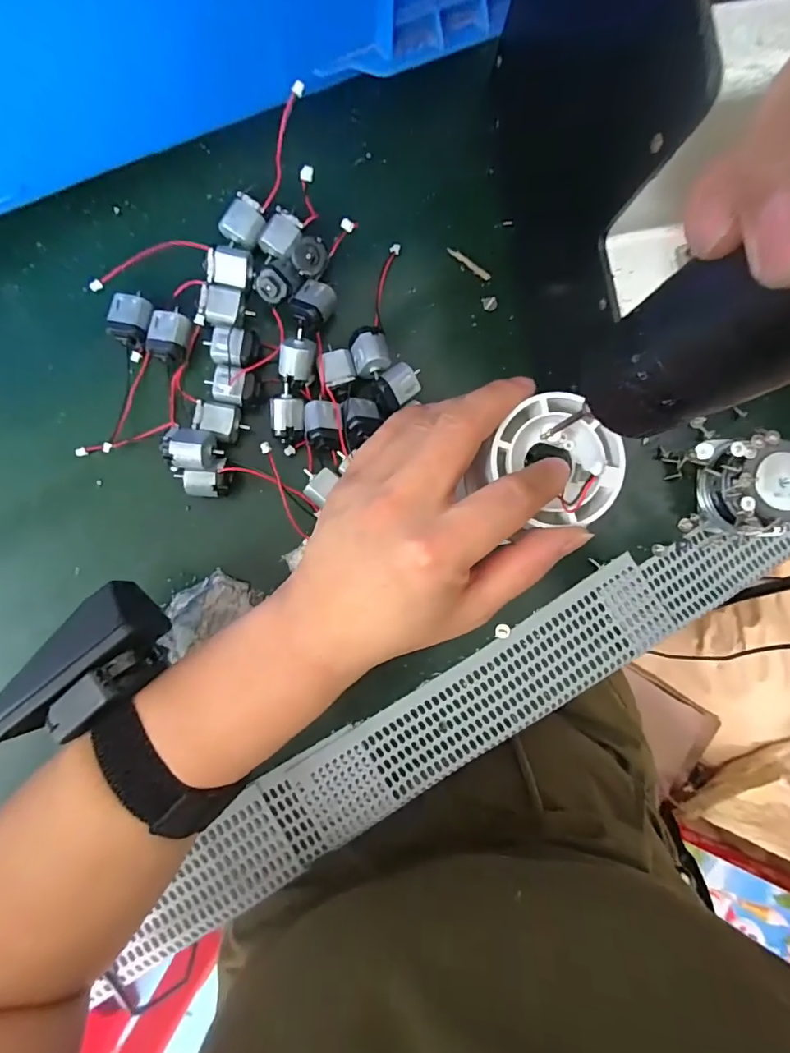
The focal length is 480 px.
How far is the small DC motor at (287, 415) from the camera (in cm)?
25.1
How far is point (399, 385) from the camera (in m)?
0.249
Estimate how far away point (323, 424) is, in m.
0.240
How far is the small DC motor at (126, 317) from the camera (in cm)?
24.5
